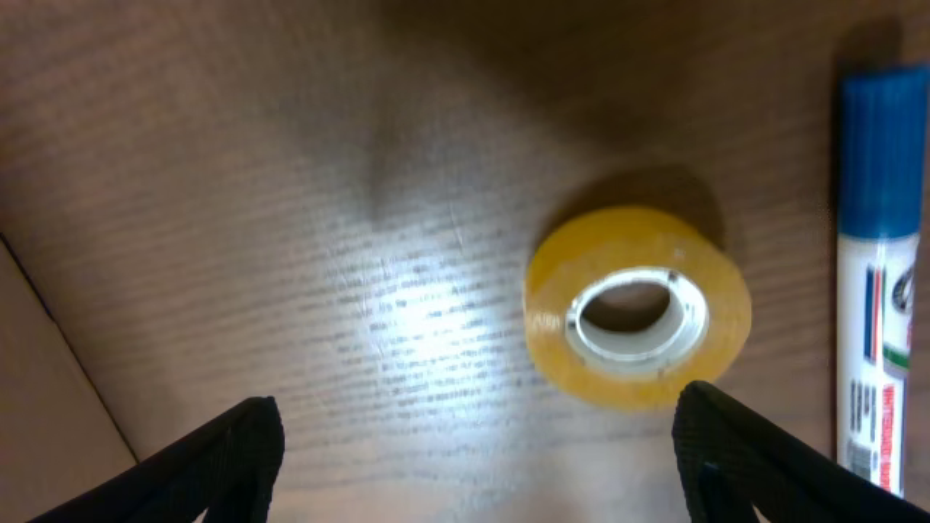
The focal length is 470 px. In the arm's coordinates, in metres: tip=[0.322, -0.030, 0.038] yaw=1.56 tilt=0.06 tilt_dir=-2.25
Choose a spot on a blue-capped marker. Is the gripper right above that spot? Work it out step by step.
Blue-capped marker: at (882, 140)
Going straight down, the gripper lands at: (469, 308)
Offset right in the picture ≈ 0.091 m
Offset up in the picture ≈ 0.054 m
Picture right, in the arm's axes = (cos(yaw), sin(yaw)) = (cos(1.56), sin(1.56)) = (0.011, 1.000)
Picture up, in the arm's axes = (-sin(yaw), cos(yaw)) = (-1.000, 0.011)
Move = offset right · picture right + offset up · picture up = 0.091 · (0.011, 1.000) + 0.054 · (-1.000, 0.011) = (-0.053, 0.092) m
Target = tip + move = (0.322, -0.030) + (-0.053, 0.092) = (0.269, 0.062) m
Distance to move = √((-0.053)² + 0.092²) = 0.106 m
Lined up (within 0.02 m)? 0.106 ≥ 0.02, so no
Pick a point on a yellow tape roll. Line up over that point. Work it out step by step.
Yellow tape roll: at (625, 246)
Going straight down, the gripper lands at: (469, 308)
Offset right in the picture ≈ 0.038 m
Offset up in the picture ≈ 0.028 m
Picture right, in the arm's axes = (cos(yaw), sin(yaw)) = (cos(1.56), sin(1.56)) = (0.011, 1.000)
Picture up, in the arm's axes = (-sin(yaw), cos(yaw)) = (-1.000, 0.011)
Move = offset right · picture right + offset up · picture up = 0.038 · (0.011, 1.000) + 0.028 · (-1.000, 0.011) = (-0.028, 0.038) m
Target = tip + move = (0.322, -0.030) + (-0.028, 0.038) = (0.294, 0.008) m
Distance to move = √((-0.028)² + 0.038²) = 0.047 m
Already lined up (within 0.02 m)? 0.047 ≥ 0.02, so no
